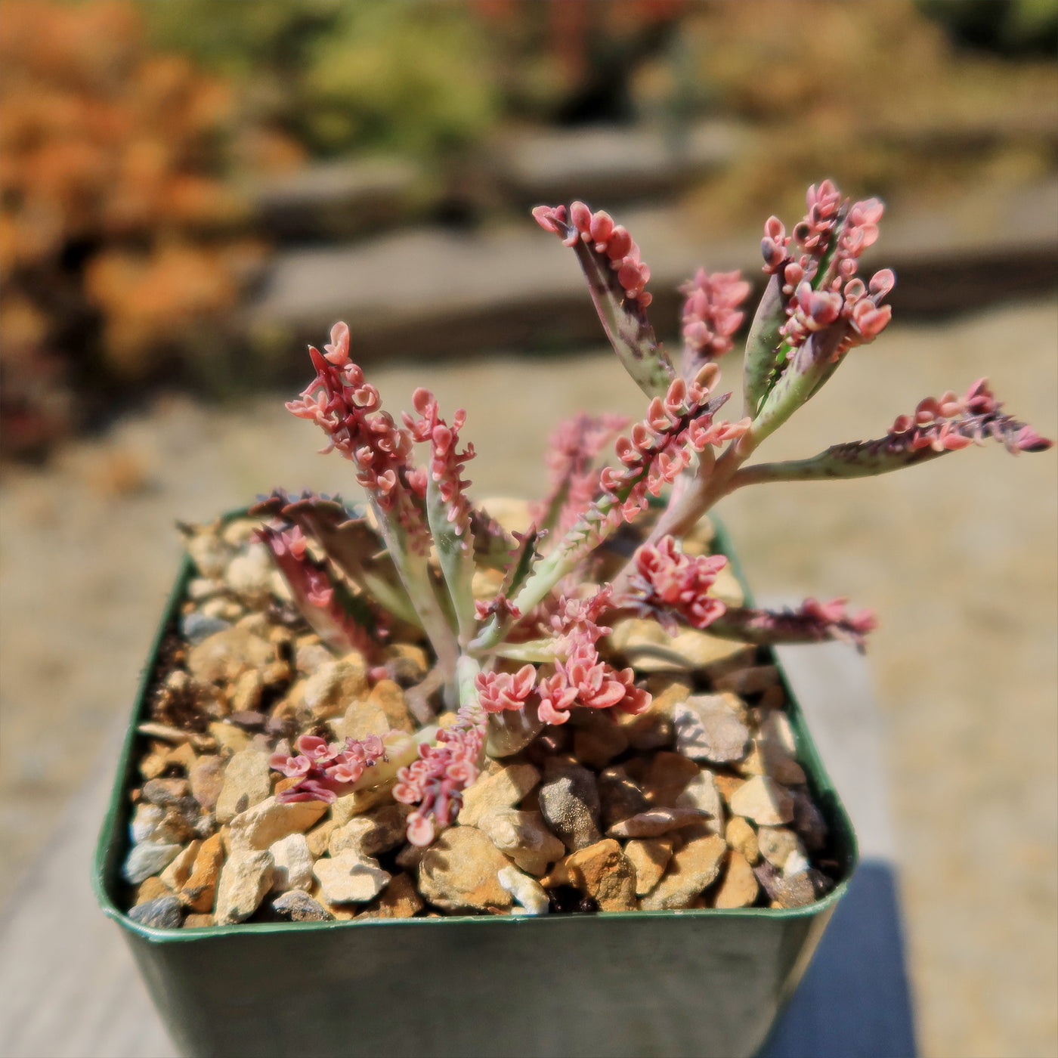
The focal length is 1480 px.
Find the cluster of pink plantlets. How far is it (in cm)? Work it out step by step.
Location: (441, 775)
Opposite edges: (407, 839), (478, 708)
Size in pixels = sqrt((478 - 407)**2 + (839 - 708)**2) = 149 px
Actual size ~ 1.7 cm
Depth = focal length * actual size / size in pixels = 1480 * 1.7 / 149 = 16.9 cm
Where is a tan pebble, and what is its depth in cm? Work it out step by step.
Location: (272, 822)
Opposite edges: (230, 837), (326, 805)
Size in pixels = sqrt((326 - 230)**2 + (837 - 805)**2) = 101 px
Actual size ~ 1.3 cm
Depth = focal length * actual size / size in pixels = 1480 * 1.3 / 101 = 19.0 cm
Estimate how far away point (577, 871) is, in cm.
18.1
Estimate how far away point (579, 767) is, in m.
0.19
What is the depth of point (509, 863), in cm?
18.2
